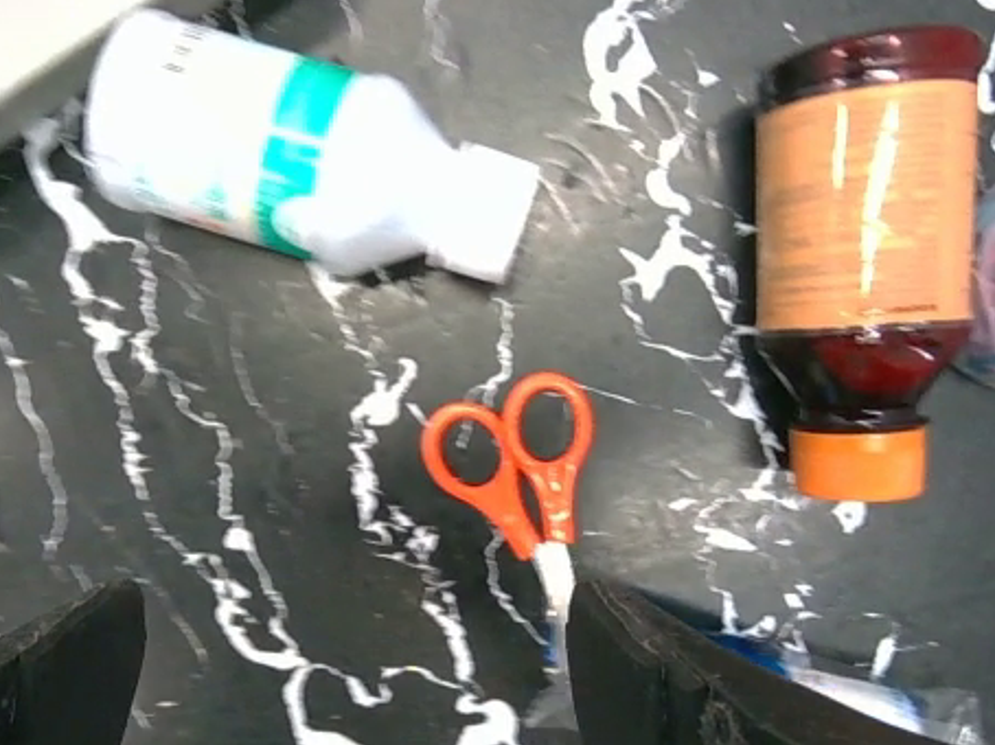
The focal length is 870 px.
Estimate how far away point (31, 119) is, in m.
0.228
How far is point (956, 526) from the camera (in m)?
0.228
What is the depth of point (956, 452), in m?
0.224
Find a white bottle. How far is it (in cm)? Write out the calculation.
Location: (314, 161)
Endpoints: (91, 88), (522, 228)
Span in the image = √((522 - 91)² + (228 - 88)²) = 453 px
Physical span ≈ 10.1 cm
Distance from the camera = focal length · physical span / span in the image = 870 · 10.1 / 453 = 19.4 cm
